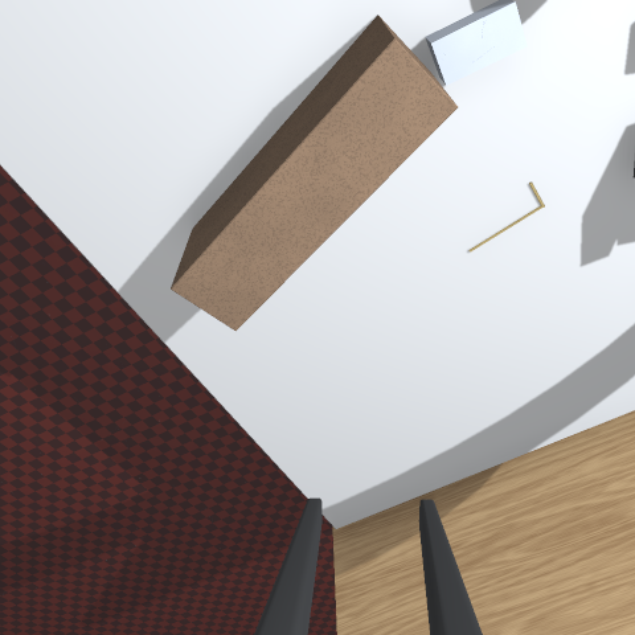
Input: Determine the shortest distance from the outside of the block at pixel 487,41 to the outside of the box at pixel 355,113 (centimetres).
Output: 0.5
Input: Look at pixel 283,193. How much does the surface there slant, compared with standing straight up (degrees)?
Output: 90
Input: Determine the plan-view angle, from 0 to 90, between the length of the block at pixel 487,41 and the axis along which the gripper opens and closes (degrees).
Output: 25
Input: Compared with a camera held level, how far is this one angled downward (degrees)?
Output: 56
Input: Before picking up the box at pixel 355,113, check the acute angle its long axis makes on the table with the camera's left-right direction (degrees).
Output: 49
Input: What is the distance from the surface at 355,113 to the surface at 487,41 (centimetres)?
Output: 13.8
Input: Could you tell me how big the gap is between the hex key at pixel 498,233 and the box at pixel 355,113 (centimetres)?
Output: 14.0
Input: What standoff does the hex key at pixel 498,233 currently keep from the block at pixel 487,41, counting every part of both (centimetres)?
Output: 12.4
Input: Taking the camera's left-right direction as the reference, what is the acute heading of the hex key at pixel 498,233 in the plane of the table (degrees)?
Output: 37
